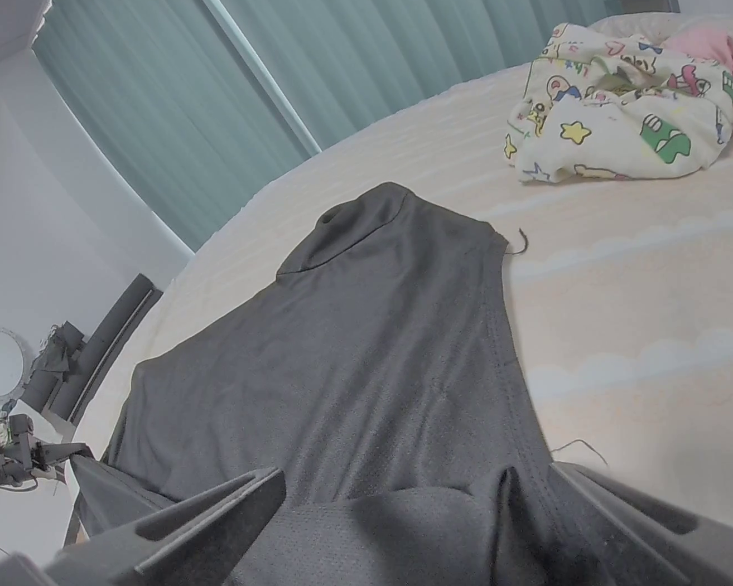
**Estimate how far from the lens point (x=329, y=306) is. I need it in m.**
0.247m, roughly.

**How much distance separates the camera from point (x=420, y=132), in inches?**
Maybe 22.4in.

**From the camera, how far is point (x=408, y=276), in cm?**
Point (x=408, y=276) sits about 20.4cm away.

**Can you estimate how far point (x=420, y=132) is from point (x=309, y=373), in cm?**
roughly 56.2cm

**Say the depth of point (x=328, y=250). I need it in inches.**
About 12.3in.

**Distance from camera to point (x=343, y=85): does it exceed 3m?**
nope

